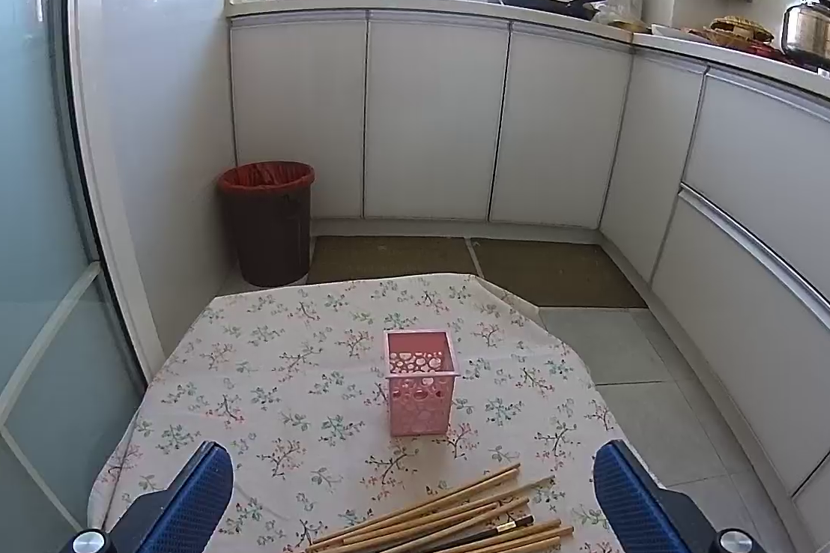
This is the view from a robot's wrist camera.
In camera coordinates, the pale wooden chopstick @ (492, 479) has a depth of 476 millimetres.
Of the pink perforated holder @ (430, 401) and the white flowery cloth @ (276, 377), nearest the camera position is the pink perforated holder.
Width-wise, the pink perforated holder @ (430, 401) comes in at 71 millimetres.
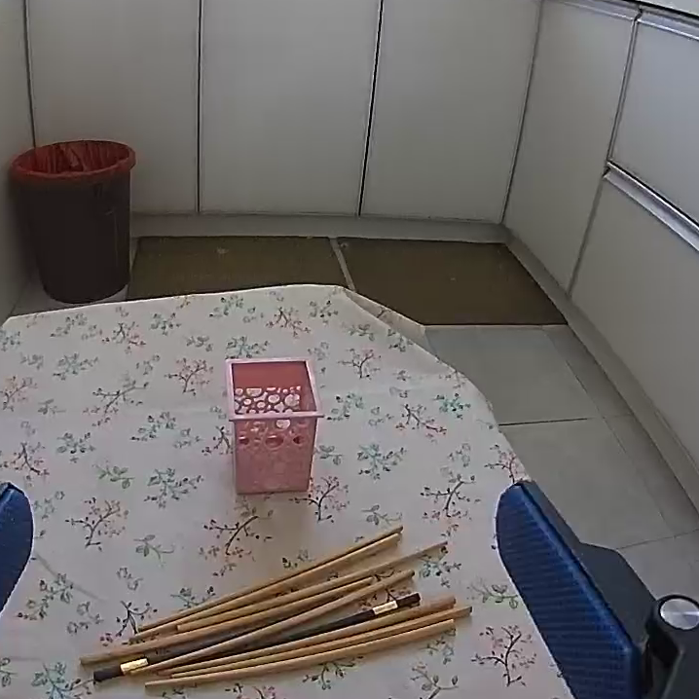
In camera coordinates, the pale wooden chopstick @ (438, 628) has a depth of 413 millimetres.
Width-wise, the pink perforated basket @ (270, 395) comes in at 70 millimetres.
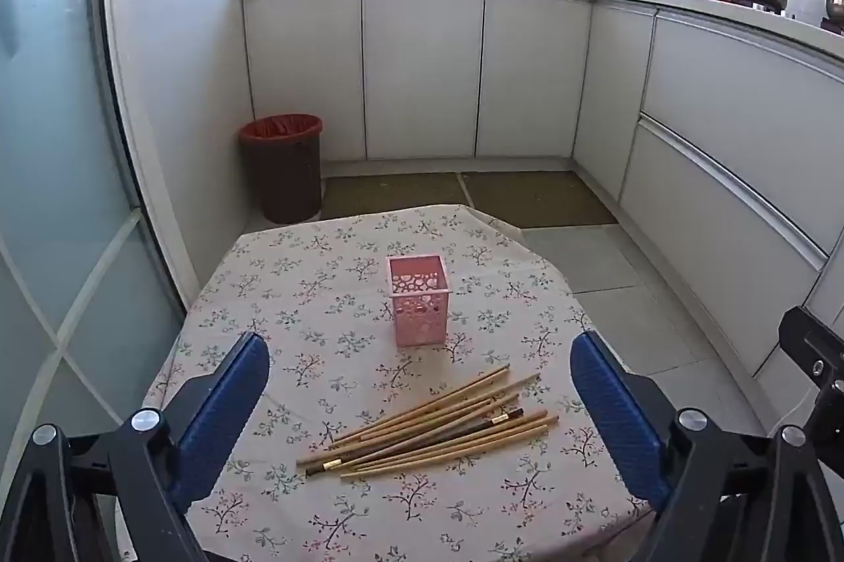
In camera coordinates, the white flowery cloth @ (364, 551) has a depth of 298 millimetres.
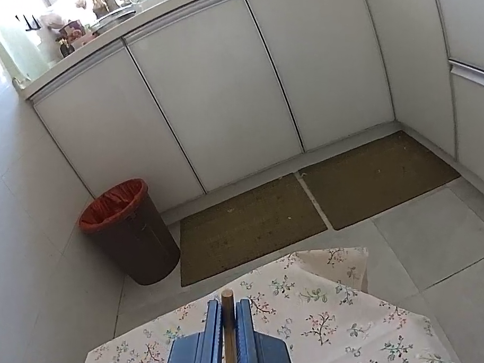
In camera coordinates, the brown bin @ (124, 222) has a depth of 942 millimetres.
